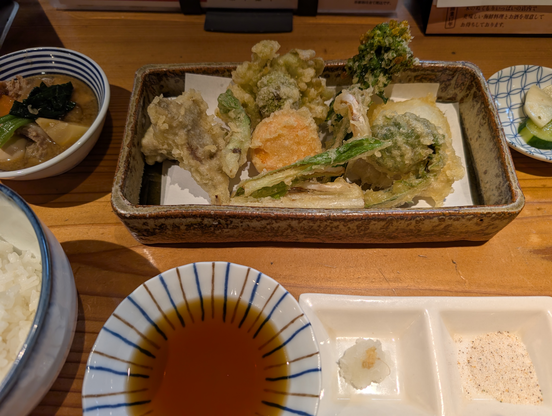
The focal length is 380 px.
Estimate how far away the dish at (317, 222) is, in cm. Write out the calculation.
Edges: (115, 171), (514, 166)
Real size ≈ 27.1 cm
Size in pixels = sqrt((514 - 115)^2 + (171 - 166)^2) = 399 px
Distance = focal length * real size / size in pixels = 380 * 27.1 / 399 = 25.8 cm
